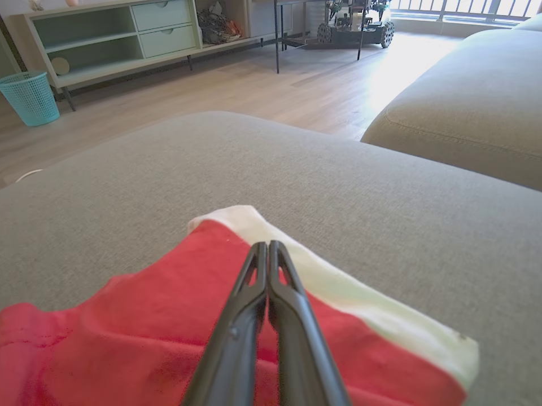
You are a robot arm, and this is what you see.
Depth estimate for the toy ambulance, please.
No toy ambulance visible.

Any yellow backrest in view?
No.

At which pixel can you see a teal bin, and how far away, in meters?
(27, 96), 1.46 m

